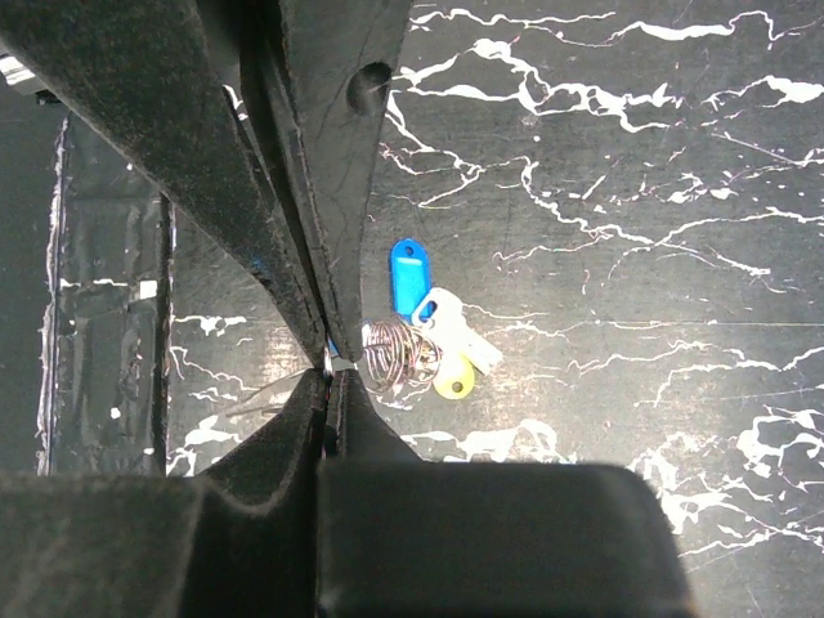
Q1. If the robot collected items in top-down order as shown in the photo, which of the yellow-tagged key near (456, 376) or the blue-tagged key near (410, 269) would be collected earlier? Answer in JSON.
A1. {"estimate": "the blue-tagged key"}

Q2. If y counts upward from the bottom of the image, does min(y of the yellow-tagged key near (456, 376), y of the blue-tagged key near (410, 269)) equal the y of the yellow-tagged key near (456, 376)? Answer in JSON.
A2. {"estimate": "yes"}

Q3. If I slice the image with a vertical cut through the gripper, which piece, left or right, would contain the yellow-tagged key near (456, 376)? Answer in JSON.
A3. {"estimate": "right"}

